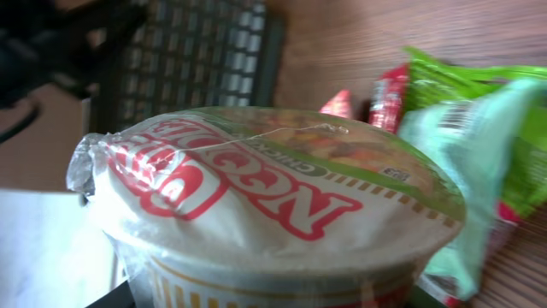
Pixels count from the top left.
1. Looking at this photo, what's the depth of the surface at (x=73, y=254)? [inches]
91
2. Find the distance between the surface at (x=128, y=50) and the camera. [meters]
0.38
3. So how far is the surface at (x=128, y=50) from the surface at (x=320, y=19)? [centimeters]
27
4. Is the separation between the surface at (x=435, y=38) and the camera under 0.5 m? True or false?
true
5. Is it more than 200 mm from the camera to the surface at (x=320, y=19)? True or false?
true
